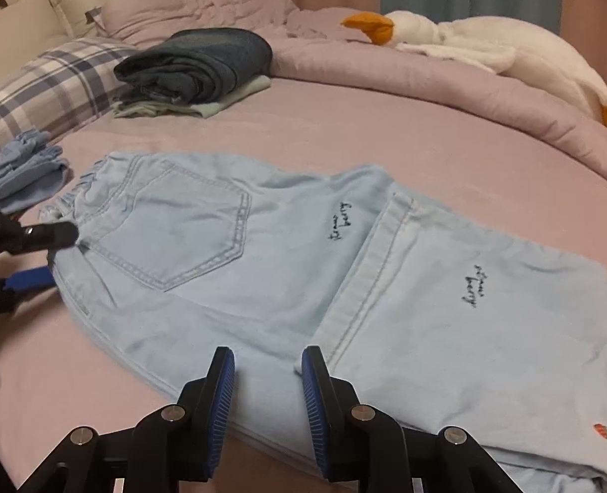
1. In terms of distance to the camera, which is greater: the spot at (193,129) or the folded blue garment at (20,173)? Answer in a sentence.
Of the spot at (193,129) and the folded blue garment at (20,173), the one sitting further away is the spot at (193,129).
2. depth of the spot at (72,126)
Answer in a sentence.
The spot at (72,126) is at a depth of 17.1 in.
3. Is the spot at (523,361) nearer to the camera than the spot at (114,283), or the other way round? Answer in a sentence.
In this photo, of the spot at (114,283) and the spot at (523,361), the one closer to the camera is the spot at (523,361).
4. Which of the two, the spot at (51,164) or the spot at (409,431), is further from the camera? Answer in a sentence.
Between the spot at (51,164) and the spot at (409,431), the one lying at greater depth is the spot at (51,164).
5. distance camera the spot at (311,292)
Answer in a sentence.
The range from the camera to the spot at (311,292) is 6.6 in.
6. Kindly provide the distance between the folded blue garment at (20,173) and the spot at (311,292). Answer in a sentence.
Between the folded blue garment at (20,173) and the spot at (311,292), the distance is 14.5 in.
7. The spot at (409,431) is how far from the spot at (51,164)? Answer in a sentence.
The spot at (51,164) and the spot at (409,431) sit about 16.7 in from each other.
